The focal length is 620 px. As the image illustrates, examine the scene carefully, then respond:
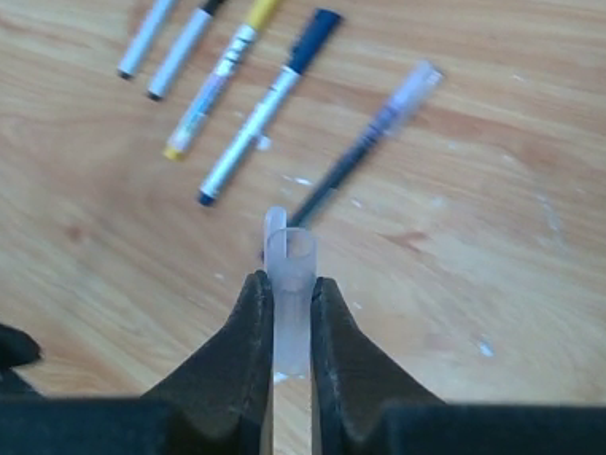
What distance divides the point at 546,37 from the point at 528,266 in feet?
0.367

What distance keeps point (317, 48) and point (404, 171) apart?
9.6 cm

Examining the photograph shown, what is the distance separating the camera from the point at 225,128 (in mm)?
396

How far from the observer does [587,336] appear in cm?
26.7

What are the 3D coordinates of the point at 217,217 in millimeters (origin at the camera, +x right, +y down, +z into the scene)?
(-54, -7, 387)

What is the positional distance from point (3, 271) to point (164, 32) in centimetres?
23.1

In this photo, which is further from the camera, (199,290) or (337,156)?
(199,290)

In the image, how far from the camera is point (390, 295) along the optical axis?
31.8 cm

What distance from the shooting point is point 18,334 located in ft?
0.665

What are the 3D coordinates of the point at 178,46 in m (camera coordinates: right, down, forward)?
(-0.085, -0.124, 0.419)

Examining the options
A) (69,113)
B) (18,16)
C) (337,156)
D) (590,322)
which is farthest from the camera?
(18,16)

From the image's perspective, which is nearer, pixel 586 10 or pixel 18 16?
pixel 586 10

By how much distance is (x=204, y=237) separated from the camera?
390 mm

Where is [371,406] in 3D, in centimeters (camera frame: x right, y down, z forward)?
(0.8, 2.2, 7.7)

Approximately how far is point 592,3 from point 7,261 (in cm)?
44.8

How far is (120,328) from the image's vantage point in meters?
0.415

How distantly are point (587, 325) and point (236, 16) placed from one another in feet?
0.936

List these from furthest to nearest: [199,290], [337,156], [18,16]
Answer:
[18,16]
[199,290]
[337,156]

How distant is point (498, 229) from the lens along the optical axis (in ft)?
0.967

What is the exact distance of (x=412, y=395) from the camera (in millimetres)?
82

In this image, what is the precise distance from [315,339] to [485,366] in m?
0.201

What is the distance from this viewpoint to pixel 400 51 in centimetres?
33.9

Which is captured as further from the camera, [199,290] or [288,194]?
[199,290]
